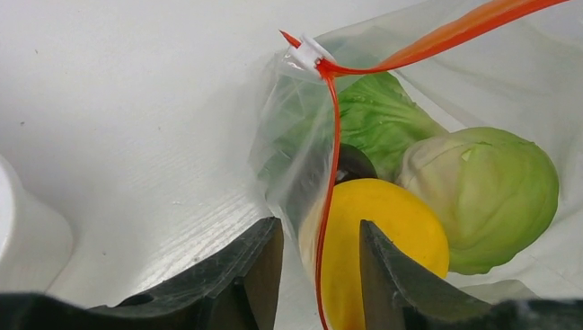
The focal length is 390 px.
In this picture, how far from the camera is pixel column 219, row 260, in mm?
101 mm
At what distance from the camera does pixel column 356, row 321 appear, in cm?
15.8 cm
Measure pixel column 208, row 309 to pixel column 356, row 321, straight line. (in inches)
4.2 in
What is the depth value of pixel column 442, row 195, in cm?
20.7 cm
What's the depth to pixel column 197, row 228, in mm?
331 mm
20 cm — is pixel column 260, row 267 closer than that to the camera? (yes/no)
yes
